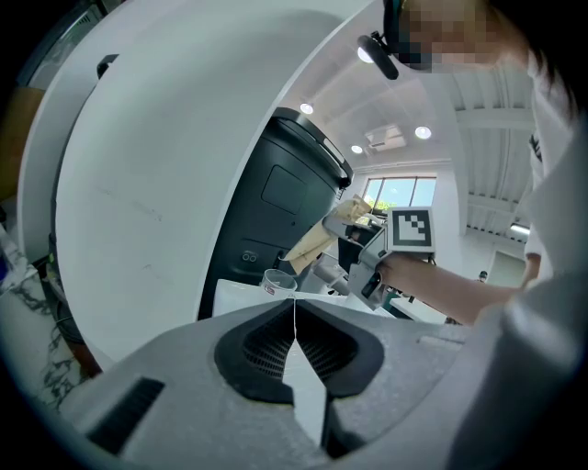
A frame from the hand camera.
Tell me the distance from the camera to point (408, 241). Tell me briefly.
Looking through the camera, point (408, 241) is about 0.5 feet away.
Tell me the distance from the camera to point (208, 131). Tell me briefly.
Looking through the camera, point (208, 131) is about 0.8 feet away.
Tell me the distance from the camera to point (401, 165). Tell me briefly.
Looking through the camera, point (401, 165) is about 14.7 feet away.
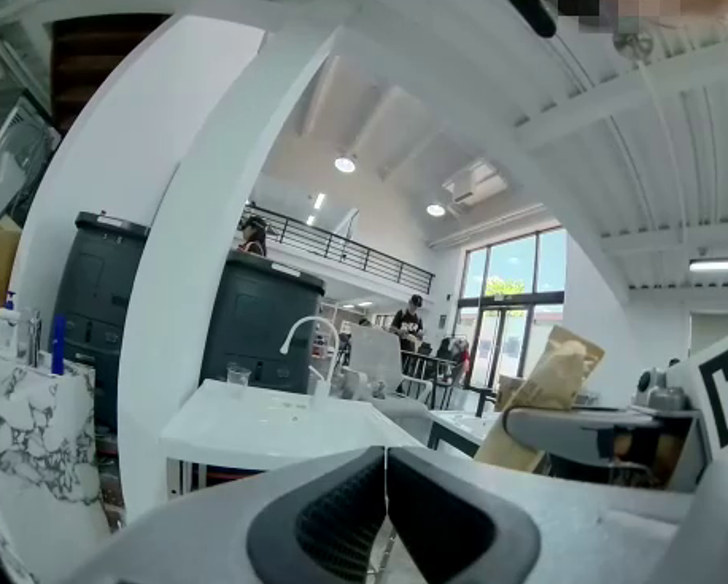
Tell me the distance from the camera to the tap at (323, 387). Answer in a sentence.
Looking through the camera, the tap at (323, 387) is about 2.9 feet away.
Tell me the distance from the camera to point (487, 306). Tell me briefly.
Looking through the camera, point (487, 306) is about 19.9 feet away.
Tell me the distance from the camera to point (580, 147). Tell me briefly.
Looking through the camera, point (580, 147) is about 4.5 feet away.
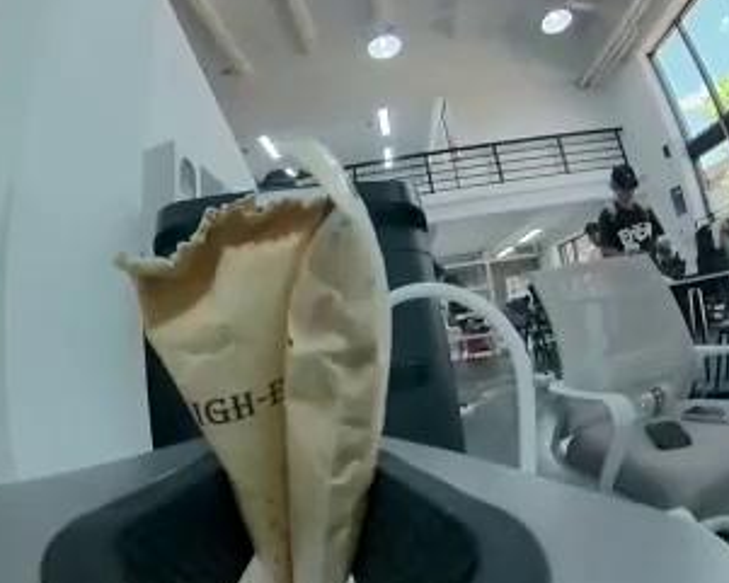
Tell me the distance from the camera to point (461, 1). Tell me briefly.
Looking through the camera, point (461, 1) is about 15.2 feet away.
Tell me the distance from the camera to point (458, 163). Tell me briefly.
Looking through the camera, point (458, 163) is about 19.0 feet away.
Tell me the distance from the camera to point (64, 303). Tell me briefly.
Looking through the camera, point (64, 303) is about 1.2 feet away.
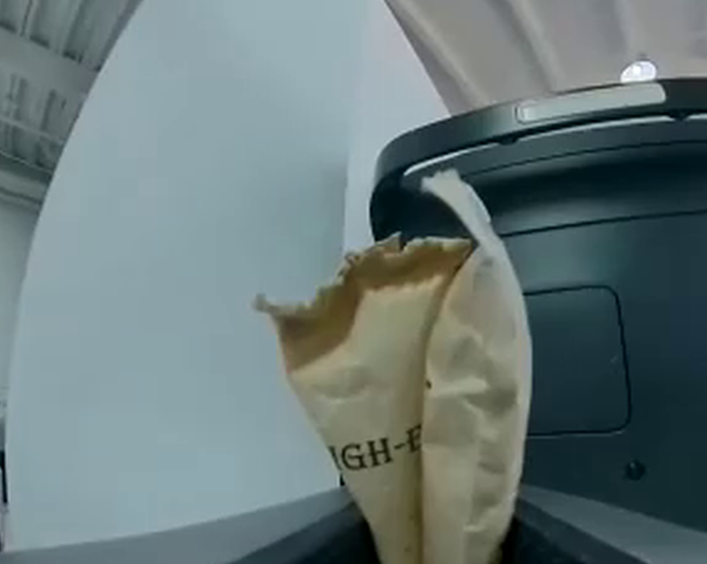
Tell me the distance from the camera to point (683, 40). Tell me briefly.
Looking through the camera, point (683, 40) is about 11.1 feet away.
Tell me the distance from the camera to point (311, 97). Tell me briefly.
Looking through the camera, point (311, 97) is about 1.2 feet away.
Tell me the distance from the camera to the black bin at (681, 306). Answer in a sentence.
Looking through the camera, the black bin at (681, 306) is about 0.8 feet away.
